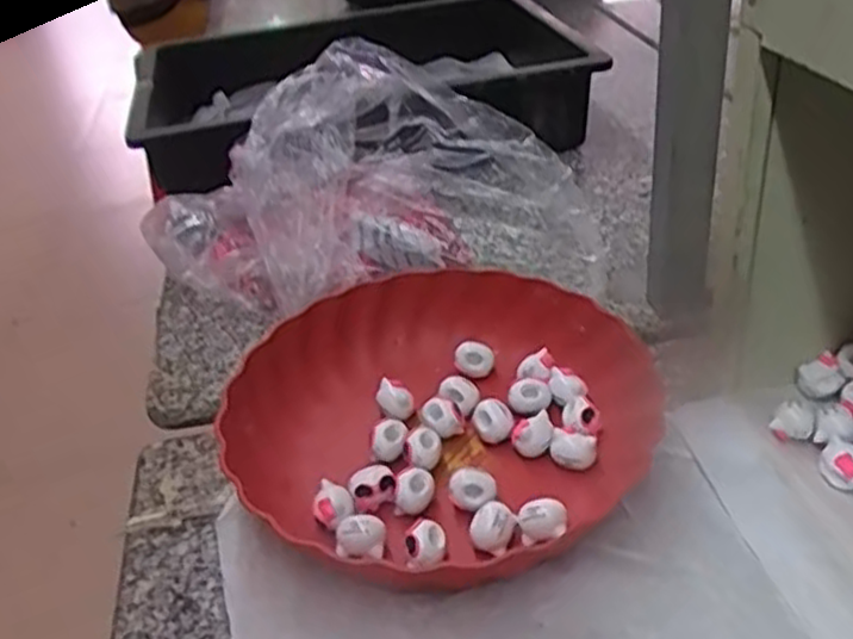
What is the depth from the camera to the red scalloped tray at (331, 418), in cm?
50.3
